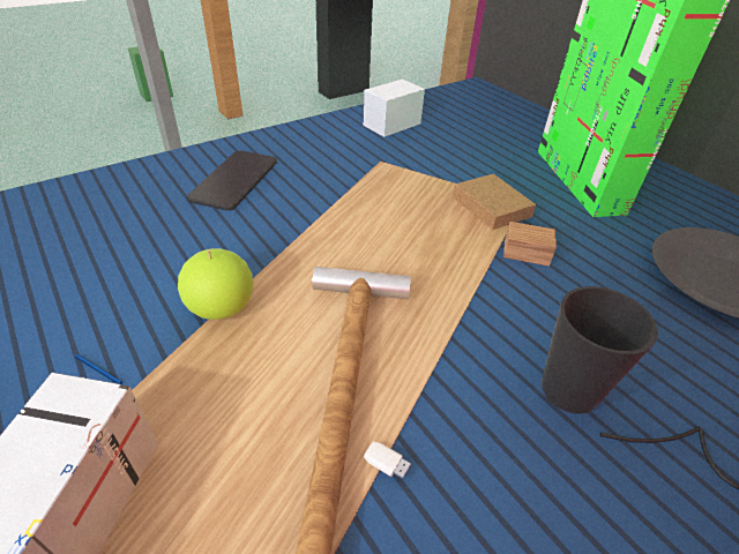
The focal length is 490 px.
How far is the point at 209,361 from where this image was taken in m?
0.484

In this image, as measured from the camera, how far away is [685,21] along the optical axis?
537 mm

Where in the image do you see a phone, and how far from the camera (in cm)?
(232, 180), 72.8 cm

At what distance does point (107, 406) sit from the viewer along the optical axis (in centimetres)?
34.6

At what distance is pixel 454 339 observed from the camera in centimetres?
52.3

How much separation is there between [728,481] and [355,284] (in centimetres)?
38.3

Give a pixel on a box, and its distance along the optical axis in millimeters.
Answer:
[393, 107], 850 millimeters

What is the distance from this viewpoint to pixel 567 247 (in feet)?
2.144

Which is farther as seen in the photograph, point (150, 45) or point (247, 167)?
point (150, 45)

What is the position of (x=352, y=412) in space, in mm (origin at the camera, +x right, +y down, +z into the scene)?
(-15, 121, 433)

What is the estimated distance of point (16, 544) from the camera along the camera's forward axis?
0.278m

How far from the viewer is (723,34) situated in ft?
2.346

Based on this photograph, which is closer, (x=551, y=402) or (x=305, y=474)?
(x=305, y=474)

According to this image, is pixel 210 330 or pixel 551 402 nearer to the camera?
pixel 551 402

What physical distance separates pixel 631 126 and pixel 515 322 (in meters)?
0.303

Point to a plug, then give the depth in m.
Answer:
(387,459), 0.405 m

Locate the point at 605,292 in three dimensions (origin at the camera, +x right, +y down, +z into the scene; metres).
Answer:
(0.213, 0.014, 0.439)

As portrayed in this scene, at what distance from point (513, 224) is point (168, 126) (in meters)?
1.329

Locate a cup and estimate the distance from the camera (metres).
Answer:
(586,361), 0.404 metres

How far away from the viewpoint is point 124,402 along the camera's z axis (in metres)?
0.356

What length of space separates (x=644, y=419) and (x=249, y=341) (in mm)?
393
